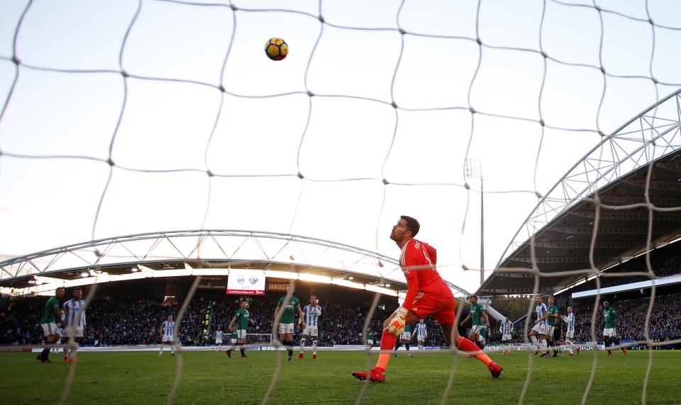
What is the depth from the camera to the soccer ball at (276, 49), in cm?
591.4
